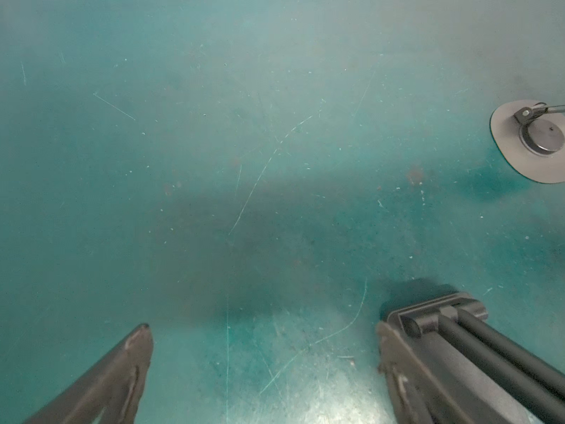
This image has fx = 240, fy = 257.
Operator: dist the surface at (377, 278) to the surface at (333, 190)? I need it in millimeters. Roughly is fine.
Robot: roughly 74 mm
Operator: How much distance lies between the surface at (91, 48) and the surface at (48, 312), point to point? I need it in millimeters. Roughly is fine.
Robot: roughly 240 mm
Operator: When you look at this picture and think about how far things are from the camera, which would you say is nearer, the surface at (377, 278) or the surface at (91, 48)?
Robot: the surface at (377, 278)
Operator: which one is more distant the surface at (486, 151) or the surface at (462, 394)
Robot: the surface at (486, 151)
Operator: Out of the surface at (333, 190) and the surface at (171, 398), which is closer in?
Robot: the surface at (171, 398)
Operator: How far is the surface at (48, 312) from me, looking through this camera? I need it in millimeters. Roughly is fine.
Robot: roughly 165 mm
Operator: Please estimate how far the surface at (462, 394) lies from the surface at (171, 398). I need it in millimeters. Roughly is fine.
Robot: roughly 196 mm
